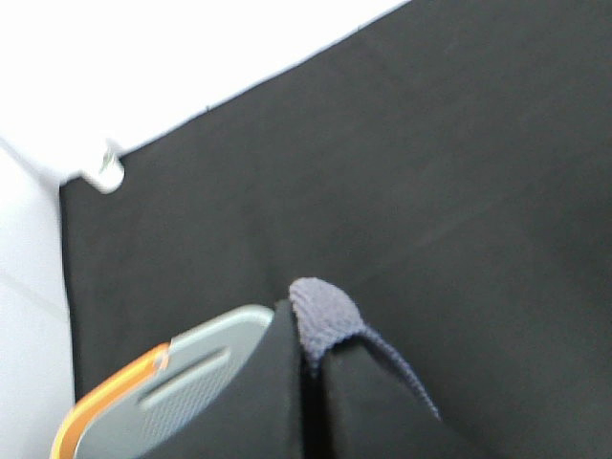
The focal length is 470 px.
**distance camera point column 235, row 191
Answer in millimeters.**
Somewhere near 906 millimeters.

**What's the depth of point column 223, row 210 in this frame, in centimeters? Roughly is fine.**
Depth: 88 centimeters.

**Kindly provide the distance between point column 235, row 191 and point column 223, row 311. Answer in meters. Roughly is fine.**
Close to 0.25 meters.

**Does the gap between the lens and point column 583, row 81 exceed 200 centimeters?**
no

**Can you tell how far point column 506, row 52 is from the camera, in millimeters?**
Roughly 909 millimeters from the viewpoint.

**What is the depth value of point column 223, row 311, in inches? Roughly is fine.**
Approximately 29 inches.

